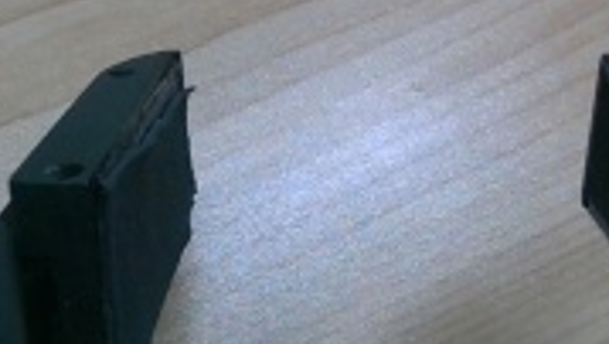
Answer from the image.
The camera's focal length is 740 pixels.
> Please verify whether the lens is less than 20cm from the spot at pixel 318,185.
yep
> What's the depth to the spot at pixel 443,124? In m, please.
It's 0.140m away.
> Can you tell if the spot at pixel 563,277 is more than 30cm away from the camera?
nope
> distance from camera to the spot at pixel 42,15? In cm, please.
Roughly 13.6cm.
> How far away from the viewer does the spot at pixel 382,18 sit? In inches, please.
Around 5.8in.
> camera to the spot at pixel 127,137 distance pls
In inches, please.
3.2in, roughly.
